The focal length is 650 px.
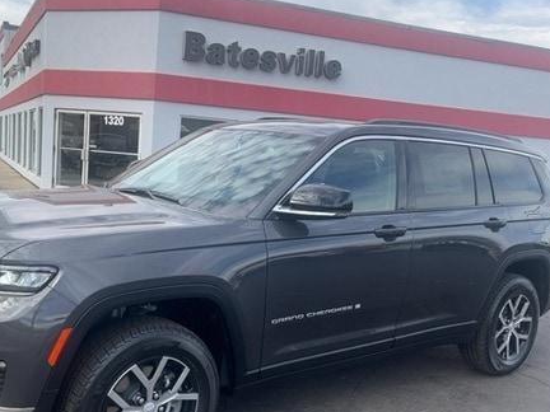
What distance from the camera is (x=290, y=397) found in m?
4.45

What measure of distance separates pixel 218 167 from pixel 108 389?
1.68 metres

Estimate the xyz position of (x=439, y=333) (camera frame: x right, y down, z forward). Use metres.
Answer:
(1.18, 0.92, 4.72)

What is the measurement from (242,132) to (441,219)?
1.50m

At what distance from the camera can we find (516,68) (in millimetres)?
20013

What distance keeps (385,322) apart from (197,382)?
145 cm

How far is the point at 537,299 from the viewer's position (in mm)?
5603

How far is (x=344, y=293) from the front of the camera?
392cm

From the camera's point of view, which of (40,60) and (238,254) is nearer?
(238,254)

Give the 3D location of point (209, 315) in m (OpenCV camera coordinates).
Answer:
(-0.35, 0.59, 3.43)

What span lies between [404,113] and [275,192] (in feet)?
49.3

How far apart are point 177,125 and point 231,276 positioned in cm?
1229

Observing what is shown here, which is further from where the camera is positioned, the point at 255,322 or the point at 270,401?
the point at 270,401

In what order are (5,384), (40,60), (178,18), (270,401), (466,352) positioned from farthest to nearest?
(40,60) → (178,18) → (466,352) → (270,401) → (5,384)

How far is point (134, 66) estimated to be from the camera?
49.5 feet

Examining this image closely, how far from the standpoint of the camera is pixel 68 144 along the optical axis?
16.3m

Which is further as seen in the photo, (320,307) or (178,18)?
(178,18)

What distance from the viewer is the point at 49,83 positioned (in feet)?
53.3

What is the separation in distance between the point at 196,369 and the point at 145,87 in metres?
12.5

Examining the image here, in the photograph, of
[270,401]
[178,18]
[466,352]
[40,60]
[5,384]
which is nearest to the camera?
[5,384]

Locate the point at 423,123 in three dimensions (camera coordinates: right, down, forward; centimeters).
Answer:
(106, -59, 479)

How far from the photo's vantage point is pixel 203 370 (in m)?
3.29

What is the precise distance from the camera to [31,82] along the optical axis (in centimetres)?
1986
